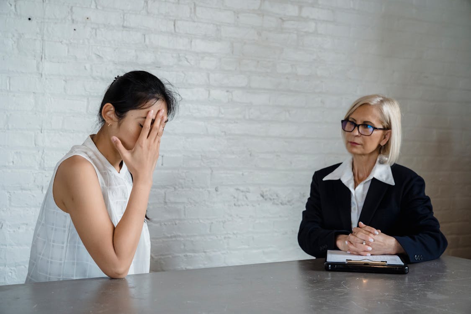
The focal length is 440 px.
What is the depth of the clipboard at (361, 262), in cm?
145.1
